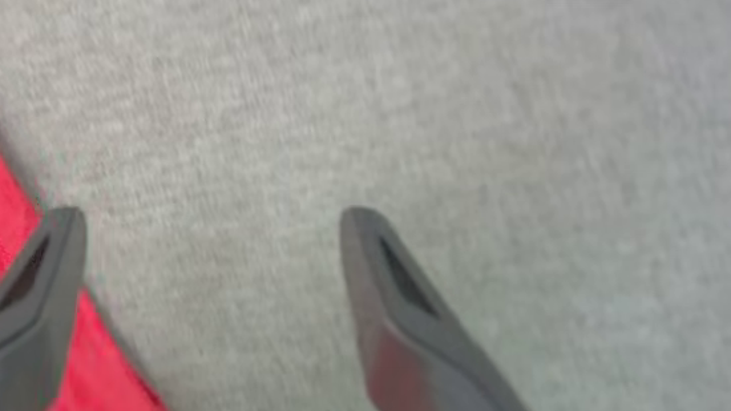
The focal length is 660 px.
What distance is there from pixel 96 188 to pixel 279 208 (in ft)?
0.149

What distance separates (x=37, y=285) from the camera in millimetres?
82

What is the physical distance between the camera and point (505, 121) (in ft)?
0.531

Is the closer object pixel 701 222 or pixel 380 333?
pixel 380 333

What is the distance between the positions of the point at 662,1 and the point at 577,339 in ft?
0.265

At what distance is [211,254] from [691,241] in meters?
0.106

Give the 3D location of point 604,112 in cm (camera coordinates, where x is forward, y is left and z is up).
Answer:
(16.4, -5.2, 2.1)

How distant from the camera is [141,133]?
0.154m

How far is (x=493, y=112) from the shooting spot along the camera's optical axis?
162 mm

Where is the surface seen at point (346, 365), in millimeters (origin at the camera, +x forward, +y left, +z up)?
(153, 5, -36)

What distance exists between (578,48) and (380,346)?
0.105 metres

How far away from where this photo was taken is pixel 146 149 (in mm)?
153

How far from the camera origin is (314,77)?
0.160 m

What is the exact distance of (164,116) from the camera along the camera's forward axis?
155 millimetres

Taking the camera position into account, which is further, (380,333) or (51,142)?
(51,142)

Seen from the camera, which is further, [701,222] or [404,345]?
[701,222]

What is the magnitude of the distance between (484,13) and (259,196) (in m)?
0.069

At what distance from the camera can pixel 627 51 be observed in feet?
0.546

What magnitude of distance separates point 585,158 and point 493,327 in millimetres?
43

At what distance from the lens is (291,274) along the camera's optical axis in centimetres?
15.3

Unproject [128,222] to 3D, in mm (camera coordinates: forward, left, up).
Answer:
(151, 57, -4)
